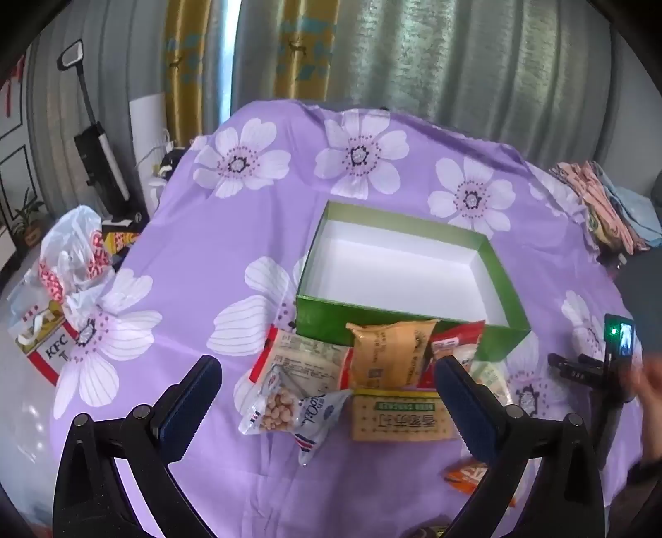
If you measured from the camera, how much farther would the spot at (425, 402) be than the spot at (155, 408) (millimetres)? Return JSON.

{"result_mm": 156}

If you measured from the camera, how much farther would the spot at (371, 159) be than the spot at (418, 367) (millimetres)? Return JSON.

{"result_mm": 313}

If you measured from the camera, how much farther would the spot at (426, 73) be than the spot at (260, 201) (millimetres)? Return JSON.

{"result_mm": 200}

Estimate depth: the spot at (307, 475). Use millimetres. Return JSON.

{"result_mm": 172}

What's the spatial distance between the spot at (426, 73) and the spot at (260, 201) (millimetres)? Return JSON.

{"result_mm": 837}

